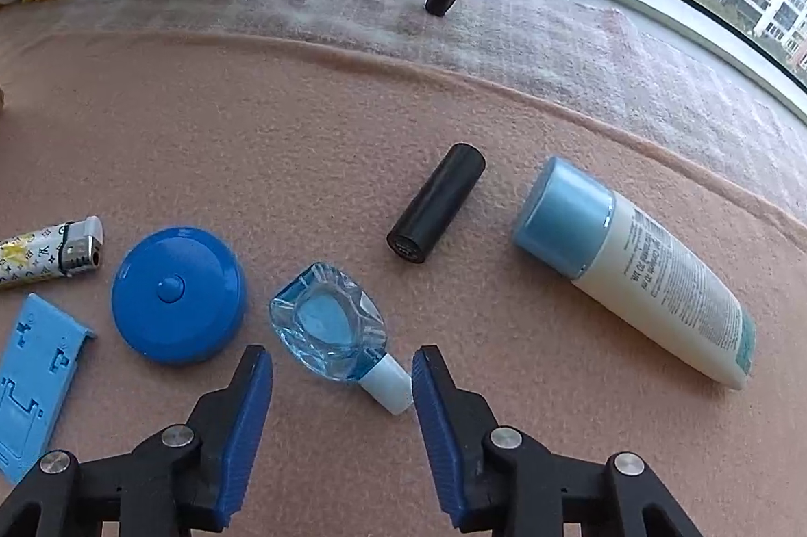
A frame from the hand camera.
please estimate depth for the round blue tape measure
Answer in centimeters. ~13.8 cm
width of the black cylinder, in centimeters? ~1.6 cm
